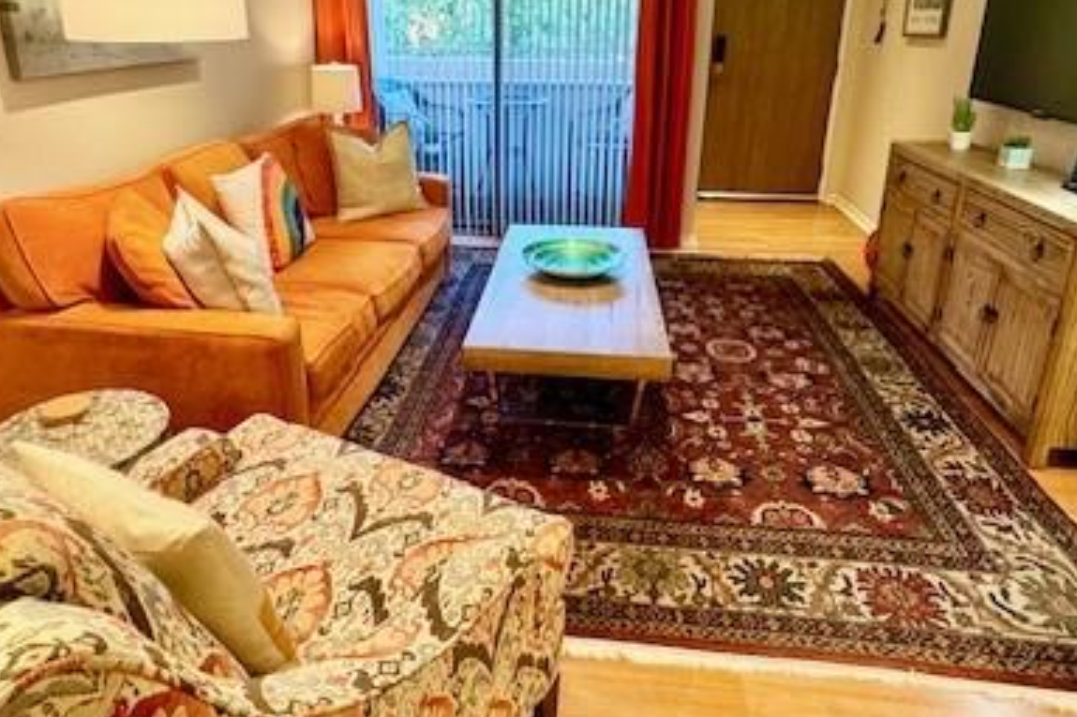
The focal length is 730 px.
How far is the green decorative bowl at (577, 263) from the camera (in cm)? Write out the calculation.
Endpoints: (524, 257), (620, 257)
Real span ≈ 37.4 cm
Span in pixels = 620 - 524 = 96 px
Depth = focal length * real span / span in pixels = 730 * 37.4 / 96 = 284.4 cm
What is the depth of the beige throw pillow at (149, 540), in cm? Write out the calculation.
Endpoints: (19, 441), (283, 670)
Real span ≈ 41.2 cm
Span in pixels = sqrt((283 - 19)^2 + (670 - 441)^2) = 349 px
Depth = focal length * real span / span in pixels = 730 * 41.2 / 349 = 86.2 cm
